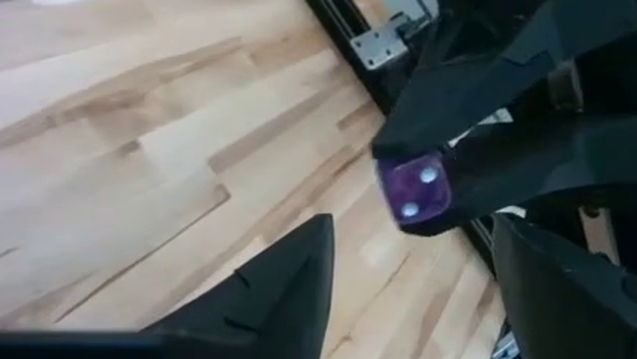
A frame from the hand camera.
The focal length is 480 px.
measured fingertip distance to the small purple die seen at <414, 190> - 0.013 meters
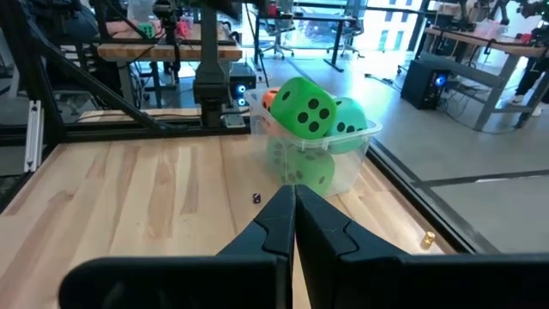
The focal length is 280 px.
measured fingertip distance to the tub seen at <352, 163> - 0.436 meters
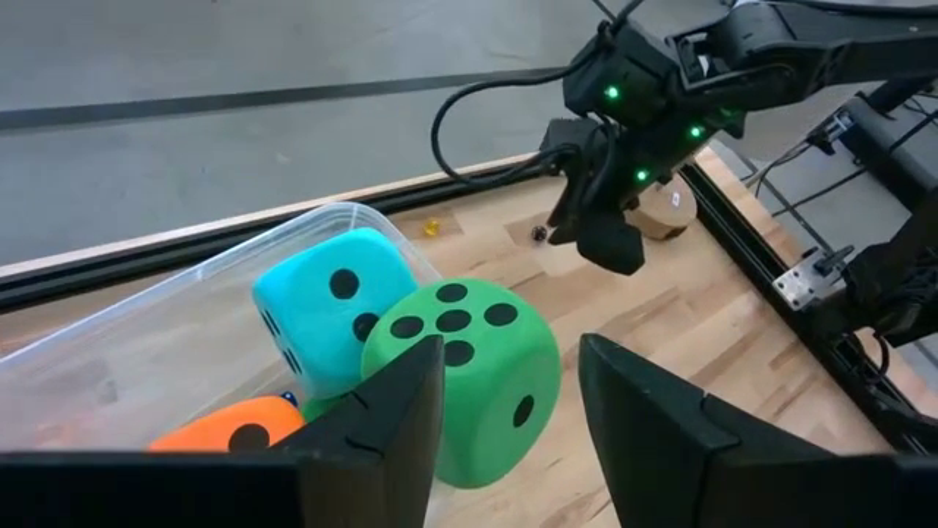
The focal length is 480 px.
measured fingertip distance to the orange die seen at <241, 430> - 0.170 meters
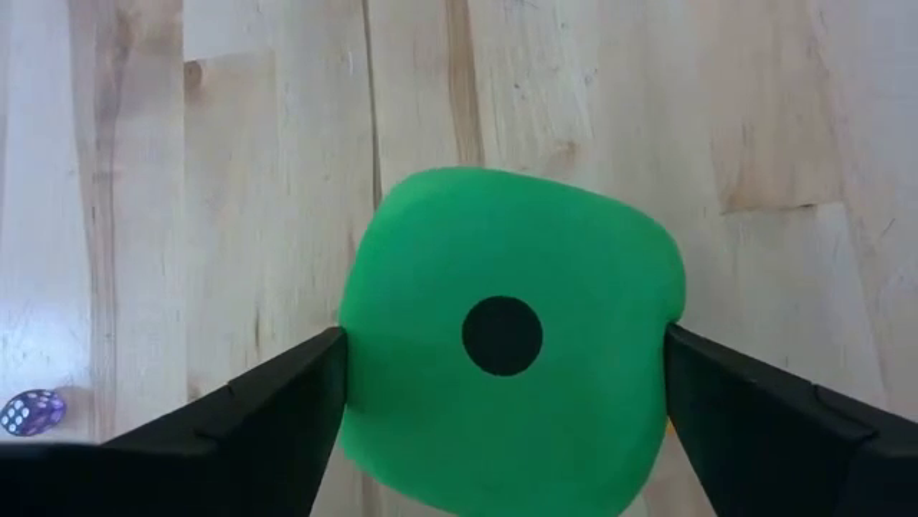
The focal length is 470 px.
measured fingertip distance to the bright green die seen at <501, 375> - 0.015 meters
